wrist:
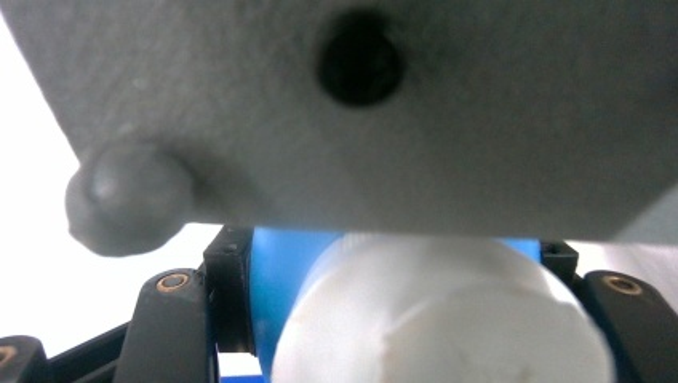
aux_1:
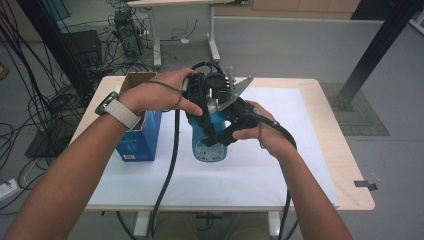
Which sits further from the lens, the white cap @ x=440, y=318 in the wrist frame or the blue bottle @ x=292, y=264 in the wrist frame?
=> the blue bottle
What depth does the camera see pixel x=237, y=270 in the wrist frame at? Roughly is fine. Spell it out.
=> eighty-six millimetres
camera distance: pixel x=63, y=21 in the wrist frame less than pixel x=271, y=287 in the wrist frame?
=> yes
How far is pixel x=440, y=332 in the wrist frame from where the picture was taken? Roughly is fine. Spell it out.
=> fifty-six millimetres
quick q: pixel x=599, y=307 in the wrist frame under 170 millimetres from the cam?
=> yes
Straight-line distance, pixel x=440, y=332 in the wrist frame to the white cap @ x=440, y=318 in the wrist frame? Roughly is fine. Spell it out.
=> two millimetres
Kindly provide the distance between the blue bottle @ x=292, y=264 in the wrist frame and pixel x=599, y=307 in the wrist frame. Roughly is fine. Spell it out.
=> sixty-six millimetres
